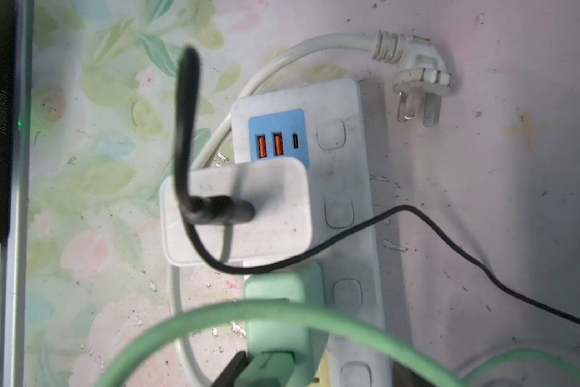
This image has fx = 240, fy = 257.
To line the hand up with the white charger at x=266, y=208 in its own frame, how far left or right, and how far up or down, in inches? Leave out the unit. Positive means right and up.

(-0.6, 2.2)

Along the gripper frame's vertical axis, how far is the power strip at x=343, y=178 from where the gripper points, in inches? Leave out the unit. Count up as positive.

1.9

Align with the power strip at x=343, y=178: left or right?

right

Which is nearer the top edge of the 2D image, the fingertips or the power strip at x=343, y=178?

the power strip at x=343, y=178

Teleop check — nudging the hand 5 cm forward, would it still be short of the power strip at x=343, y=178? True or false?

true

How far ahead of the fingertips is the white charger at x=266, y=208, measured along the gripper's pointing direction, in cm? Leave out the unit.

1.4

